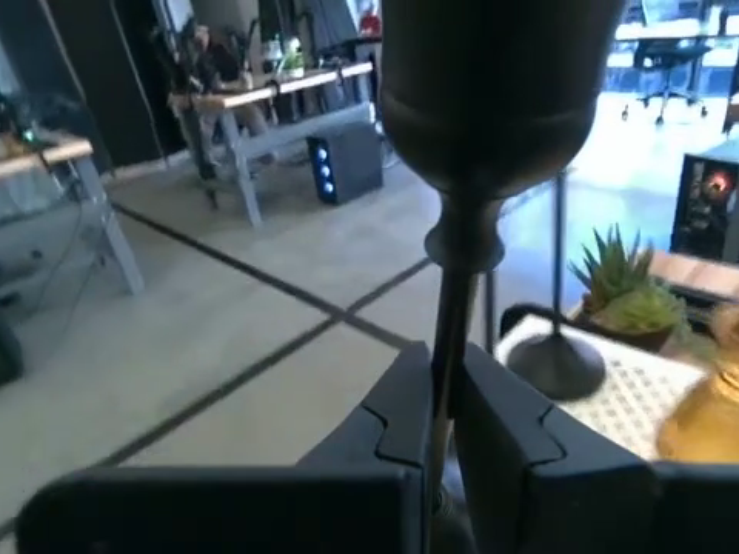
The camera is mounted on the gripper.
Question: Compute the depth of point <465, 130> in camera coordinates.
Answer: approx. 0.07 m

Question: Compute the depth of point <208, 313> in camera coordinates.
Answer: approx. 2.50 m

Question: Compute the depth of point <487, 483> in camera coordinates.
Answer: approx. 0.07 m

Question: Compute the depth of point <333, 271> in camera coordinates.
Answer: approx. 2.69 m

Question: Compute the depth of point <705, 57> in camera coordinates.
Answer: approx. 3.72 m

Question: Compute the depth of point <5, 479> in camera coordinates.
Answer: approx. 1.72 m

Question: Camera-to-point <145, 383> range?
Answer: approx. 2.07 m

